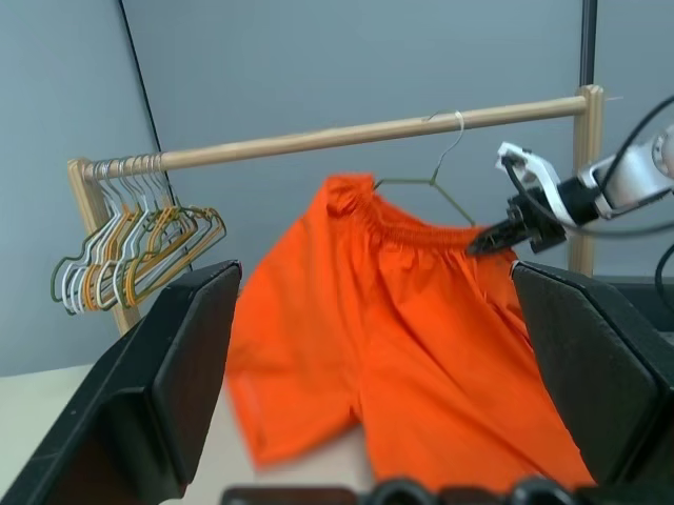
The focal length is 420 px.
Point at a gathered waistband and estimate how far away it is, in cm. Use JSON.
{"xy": [352, 195], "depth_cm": 50.3}
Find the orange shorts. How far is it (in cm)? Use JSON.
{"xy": [369, 321], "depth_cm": 49.7}
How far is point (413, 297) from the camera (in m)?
0.506
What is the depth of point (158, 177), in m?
0.640
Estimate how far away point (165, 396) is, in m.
0.065
